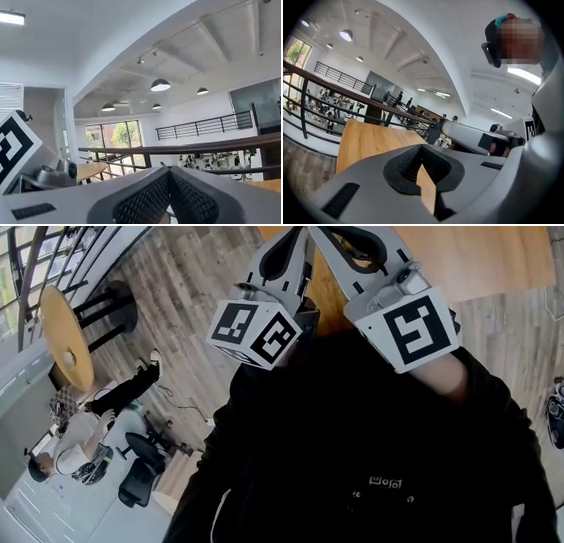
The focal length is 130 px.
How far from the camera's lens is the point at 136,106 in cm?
671.3

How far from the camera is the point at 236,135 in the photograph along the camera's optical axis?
512.1 cm

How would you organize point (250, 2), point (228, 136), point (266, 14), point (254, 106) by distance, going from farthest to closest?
point (228, 136) → point (254, 106) → point (266, 14) → point (250, 2)

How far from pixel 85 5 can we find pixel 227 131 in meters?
7.05

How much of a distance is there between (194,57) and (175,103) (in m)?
3.03

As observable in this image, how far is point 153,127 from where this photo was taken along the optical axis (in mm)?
7456

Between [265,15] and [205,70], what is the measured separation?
380.8 centimetres

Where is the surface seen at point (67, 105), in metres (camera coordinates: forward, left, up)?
(2.850, 1.639, 0.135)

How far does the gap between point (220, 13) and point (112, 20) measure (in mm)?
2842

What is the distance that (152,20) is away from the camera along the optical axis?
3.830ft

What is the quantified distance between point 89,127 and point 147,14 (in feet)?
19.16

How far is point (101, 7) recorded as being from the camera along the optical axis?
2.13 meters

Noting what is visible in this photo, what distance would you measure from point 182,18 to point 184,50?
3.66 metres

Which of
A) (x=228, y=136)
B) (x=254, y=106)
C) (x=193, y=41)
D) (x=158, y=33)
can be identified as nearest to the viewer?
(x=158, y=33)

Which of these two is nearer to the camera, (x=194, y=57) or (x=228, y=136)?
(x=194, y=57)

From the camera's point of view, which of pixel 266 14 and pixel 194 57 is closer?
pixel 266 14

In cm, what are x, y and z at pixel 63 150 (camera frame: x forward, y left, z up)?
(302.7, 186.9, -92.8)

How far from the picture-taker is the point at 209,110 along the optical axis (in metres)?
5.99

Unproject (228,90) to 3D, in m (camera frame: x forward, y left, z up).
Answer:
(5.251, -4.235, 1.026)

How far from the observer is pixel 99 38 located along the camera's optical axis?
2.13 meters

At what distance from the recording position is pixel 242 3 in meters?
1.78

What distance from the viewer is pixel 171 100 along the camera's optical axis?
287.07 inches

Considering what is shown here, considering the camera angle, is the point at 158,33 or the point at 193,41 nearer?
the point at 158,33
